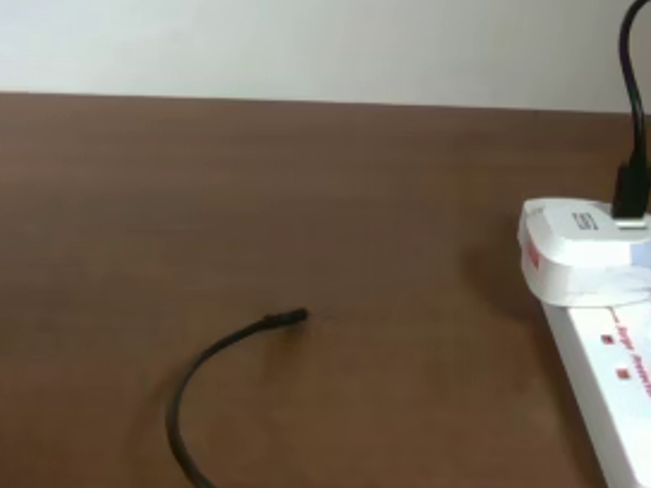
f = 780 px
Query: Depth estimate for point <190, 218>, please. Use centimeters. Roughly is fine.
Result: Roughly 47 centimeters.
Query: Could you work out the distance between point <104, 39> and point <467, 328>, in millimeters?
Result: approx 370 millimeters
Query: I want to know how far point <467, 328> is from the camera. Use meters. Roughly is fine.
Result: The depth is 0.39 meters.
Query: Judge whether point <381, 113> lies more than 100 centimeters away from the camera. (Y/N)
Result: N
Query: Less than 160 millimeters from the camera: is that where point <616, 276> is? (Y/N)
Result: N
